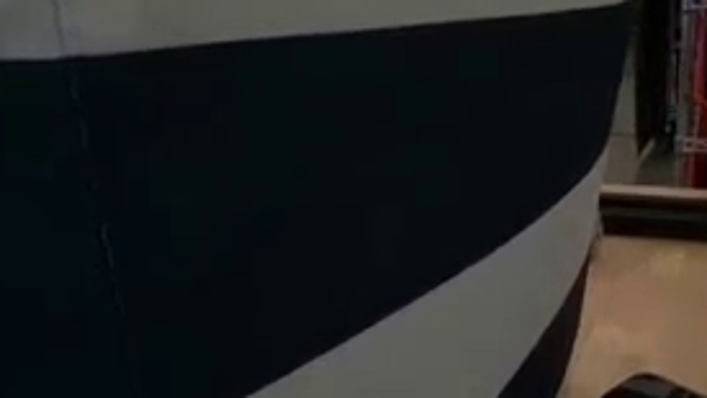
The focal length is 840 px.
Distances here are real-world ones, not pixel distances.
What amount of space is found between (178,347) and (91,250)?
0.027m

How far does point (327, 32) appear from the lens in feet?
0.509

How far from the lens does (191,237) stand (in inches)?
5.63

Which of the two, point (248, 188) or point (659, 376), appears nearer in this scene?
point (248, 188)

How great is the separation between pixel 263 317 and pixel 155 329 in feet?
0.077

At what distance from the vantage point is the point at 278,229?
16.0cm

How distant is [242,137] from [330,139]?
23mm

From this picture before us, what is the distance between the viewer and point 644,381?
1.401 ft

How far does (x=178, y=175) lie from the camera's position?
0.138 meters

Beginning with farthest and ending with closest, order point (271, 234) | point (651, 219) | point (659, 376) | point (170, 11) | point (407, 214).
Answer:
point (651, 219) → point (659, 376) → point (407, 214) → point (271, 234) → point (170, 11)

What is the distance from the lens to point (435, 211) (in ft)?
0.679

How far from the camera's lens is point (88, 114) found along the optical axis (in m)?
0.125

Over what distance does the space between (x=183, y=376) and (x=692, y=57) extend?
2174 mm

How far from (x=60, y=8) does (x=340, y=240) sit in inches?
2.87

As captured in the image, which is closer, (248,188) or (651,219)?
(248,188)

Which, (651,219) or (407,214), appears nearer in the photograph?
(407,214)

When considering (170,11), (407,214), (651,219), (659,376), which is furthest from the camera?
(651,219)

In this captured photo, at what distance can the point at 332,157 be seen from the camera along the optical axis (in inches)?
6.55

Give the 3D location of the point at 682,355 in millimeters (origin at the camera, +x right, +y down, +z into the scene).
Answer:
(203, 96, 486)

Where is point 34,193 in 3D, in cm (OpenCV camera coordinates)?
(-4.4, 0.0, 13.2)

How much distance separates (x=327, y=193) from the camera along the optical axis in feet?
0.551

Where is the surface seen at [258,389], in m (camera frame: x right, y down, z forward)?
(-0.019, 0.038, 0.172)
